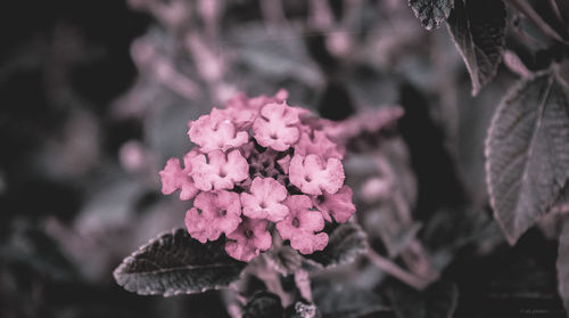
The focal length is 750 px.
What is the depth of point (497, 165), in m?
0.140
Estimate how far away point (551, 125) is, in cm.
14.2
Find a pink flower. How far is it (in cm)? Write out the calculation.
Position in the image: (261, 177)
Opposite edges: (161, 172), (343, 179)
Apparent span = √((343 − 161)² + (179 − 172)²) = 182 px
Actual span ≈ 3.1 cm
Depth = focal length × actual span / apparent span = 750 × 3.1 / 182 = 12.8 cm
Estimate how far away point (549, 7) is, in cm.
13.7
